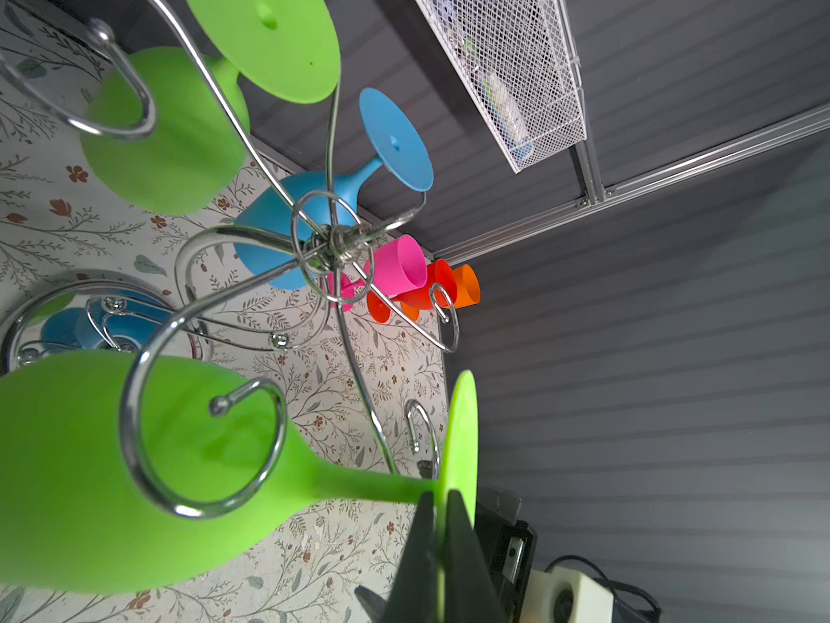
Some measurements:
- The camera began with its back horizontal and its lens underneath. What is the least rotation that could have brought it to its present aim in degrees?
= 59
